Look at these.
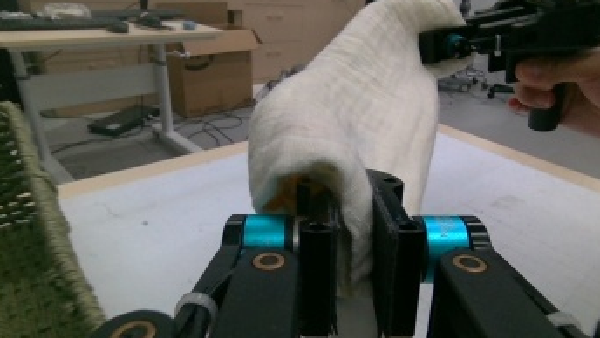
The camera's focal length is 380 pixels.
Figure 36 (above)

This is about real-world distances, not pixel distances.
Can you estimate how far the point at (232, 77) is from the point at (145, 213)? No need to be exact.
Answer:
230 centimetres
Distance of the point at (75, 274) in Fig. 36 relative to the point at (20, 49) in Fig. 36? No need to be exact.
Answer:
134 centimetres
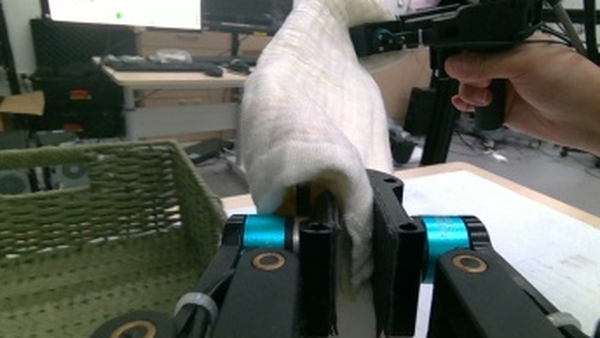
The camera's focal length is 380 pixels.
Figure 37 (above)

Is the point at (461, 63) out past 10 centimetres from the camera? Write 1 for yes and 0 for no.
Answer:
1
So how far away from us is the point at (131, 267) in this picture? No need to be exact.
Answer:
39 centimetres
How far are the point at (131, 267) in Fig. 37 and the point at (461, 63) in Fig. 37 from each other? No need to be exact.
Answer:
36 centimetres
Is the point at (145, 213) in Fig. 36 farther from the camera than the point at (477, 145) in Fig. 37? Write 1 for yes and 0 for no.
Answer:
0
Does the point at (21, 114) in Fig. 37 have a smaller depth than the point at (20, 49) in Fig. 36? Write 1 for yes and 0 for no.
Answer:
0
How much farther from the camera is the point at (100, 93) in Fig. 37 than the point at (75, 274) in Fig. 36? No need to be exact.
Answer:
234 centimetres
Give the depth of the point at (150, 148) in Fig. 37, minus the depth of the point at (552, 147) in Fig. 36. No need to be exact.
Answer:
-208 centimetres
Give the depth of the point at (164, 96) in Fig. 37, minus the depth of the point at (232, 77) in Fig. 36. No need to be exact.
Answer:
-42 centimetres
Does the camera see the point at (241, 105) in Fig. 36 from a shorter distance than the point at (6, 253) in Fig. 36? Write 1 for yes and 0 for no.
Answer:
0
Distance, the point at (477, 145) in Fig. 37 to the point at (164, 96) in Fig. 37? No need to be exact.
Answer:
263 centimetres
